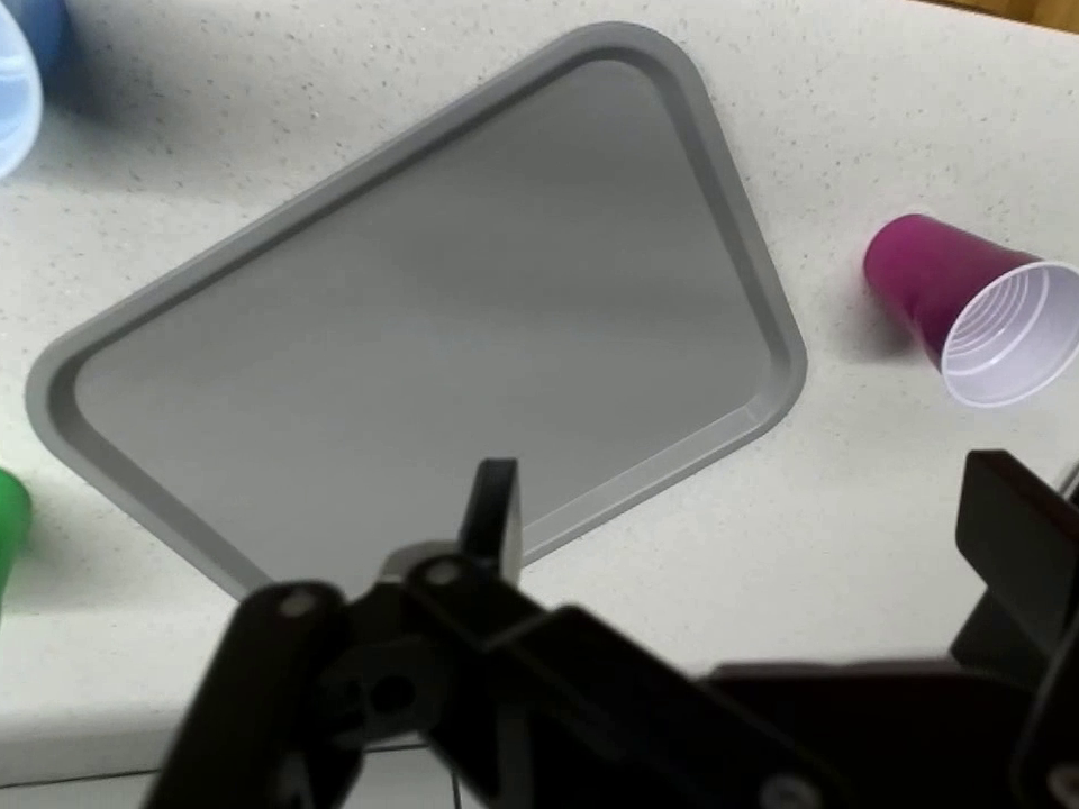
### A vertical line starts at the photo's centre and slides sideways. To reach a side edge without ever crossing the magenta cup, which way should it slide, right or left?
left

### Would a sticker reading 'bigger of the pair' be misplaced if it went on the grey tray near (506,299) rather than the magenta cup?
no

